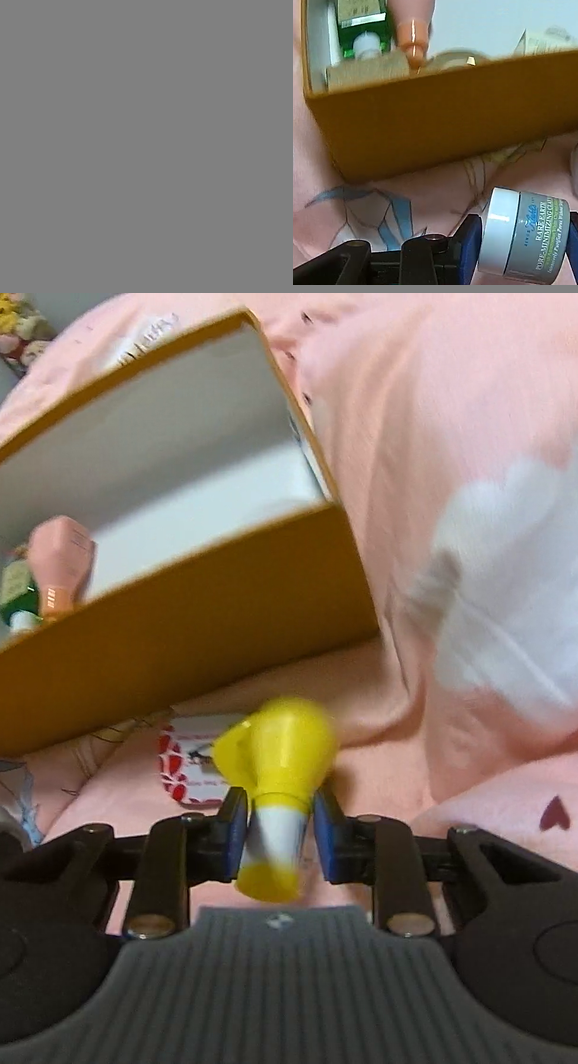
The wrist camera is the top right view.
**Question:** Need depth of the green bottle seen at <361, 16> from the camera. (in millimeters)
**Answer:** About 278 mm

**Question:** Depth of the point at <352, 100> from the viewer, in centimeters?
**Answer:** About 15.6 cm

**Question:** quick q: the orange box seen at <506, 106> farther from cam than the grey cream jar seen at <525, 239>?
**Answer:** Yes

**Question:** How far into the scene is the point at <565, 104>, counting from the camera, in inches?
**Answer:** About 8.9 in

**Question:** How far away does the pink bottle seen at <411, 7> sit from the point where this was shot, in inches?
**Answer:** About 11.0 in

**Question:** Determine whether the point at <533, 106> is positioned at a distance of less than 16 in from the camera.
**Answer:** Yes

